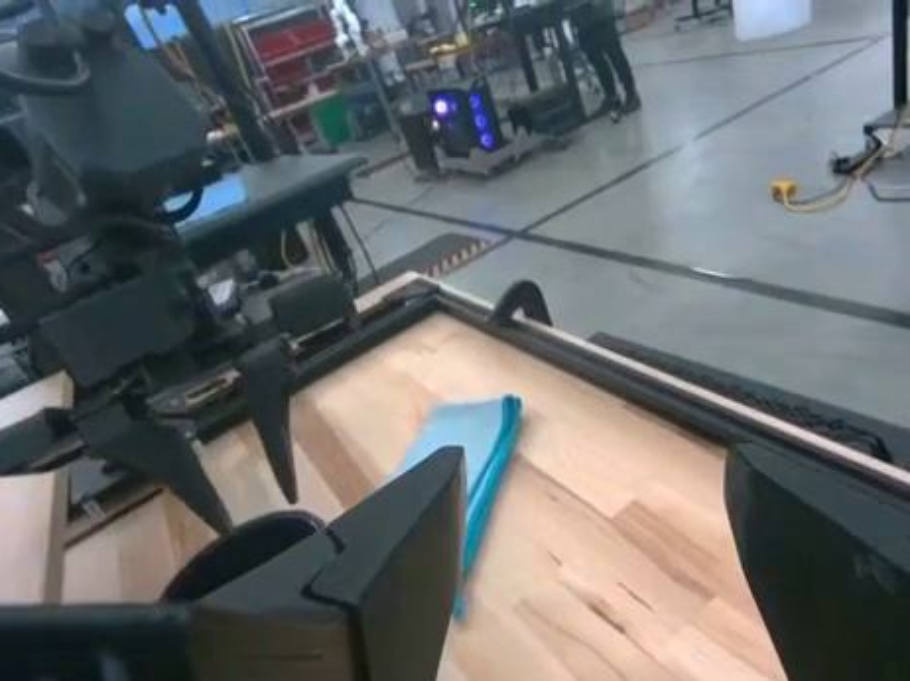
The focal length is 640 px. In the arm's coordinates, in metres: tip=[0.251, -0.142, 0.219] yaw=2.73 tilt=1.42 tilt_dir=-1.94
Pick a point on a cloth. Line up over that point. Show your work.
Cloth: pixel (477, 424)
Going straight down, the gripper lands: below the picture
Offset right in the picture ≈ -0.117 m
Offset up in the picture ≈ 0.359 m
Picture right, in the arm's axes = (cos(yaw), sin(yaw)) = (cos(2.73), sin(2.73)) = (-0.916, 0.400)
Picture up, in the arm's axes = (-sin(yaw), cos(yaw)) = (-0.400, -0.916)
Move = offset right × picture right + offset up × picture up = -0.117 × (-0.916, 0.400) + 0.359 × (-0.400, -0.916) = (-0.036, -0.376) m
Goal = tip + move = (0.251, -0.142) + (-0.036, -0.376) = (0.215, -0.518) m
Length of the move = √((-0.036)² + (-0.376)²) = 0.378 m
Already lined up (within 0.02 m)? 0.378 ≥ 0.02, so no
